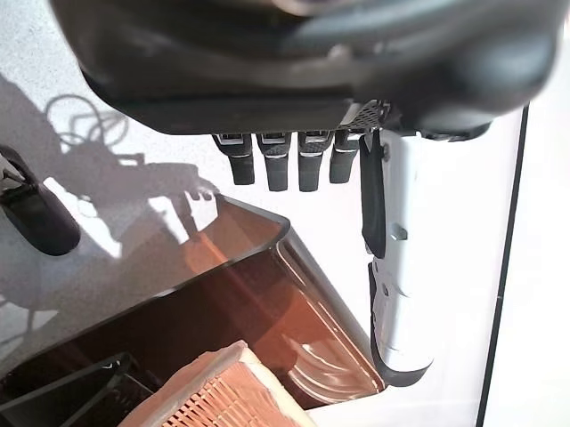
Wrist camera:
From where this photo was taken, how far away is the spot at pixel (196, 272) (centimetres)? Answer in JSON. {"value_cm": 56.1}
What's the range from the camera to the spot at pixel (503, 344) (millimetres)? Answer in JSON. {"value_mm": 1437}
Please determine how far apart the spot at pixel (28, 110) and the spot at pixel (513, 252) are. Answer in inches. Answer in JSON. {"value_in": 74.8}
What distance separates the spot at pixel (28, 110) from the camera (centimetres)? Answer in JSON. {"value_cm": 42.1}
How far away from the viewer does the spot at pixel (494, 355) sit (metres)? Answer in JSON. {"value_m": 1.442}
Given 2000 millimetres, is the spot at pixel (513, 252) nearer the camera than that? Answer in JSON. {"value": true}
